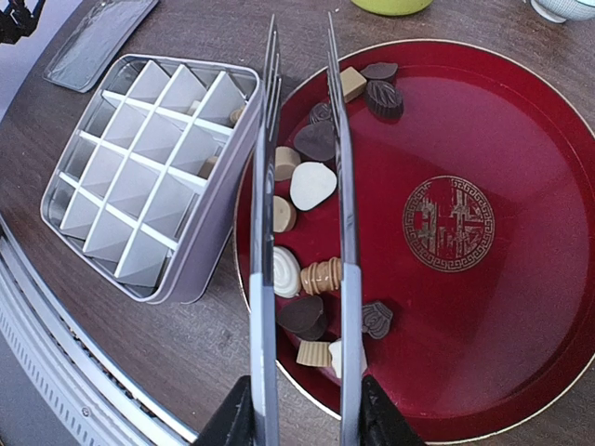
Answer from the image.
How far do I shift left or right to line up with the red plate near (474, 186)?
Answer:
12.5 centimeters right
How far off is the white-divided tin box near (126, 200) from the hand's fingertips?
Answer:
21.9 centimeters
How much does the wrist need to advance for the fingertips to be even with the red plate?
Answer:
13.9 centimeters
I'm teleoperating. How do I nudge the gripper in its own frame to get to the brown chocolate near (376, 72)?
Answer:
5.8 centimeters right, 10.4 centimeters up, 19.8 centimeters forward
Vertical offset of the red plate w.r.t. gripper axis, gripper frame.
Answer:
2.7 centimeters up
